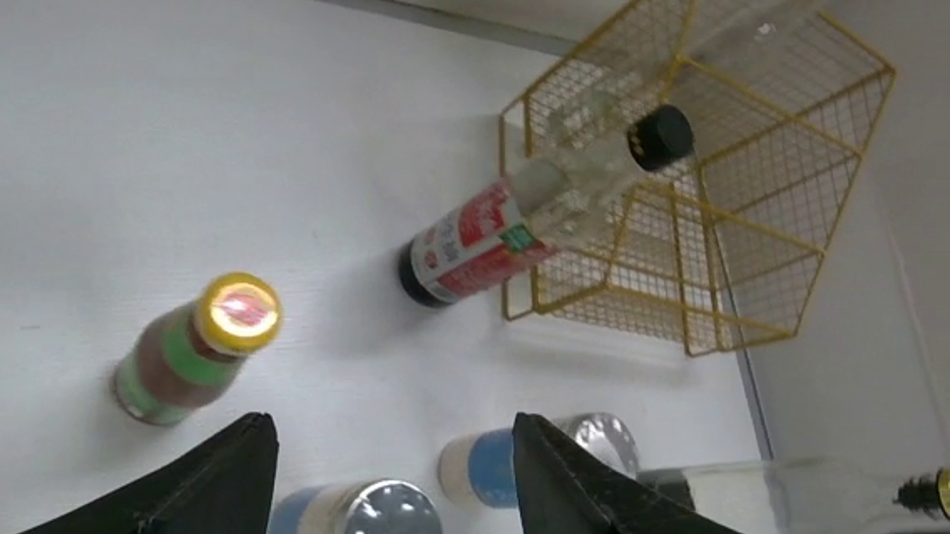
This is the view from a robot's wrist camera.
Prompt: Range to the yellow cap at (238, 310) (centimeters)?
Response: 26.2

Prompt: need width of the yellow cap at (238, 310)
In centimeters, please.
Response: 3.3

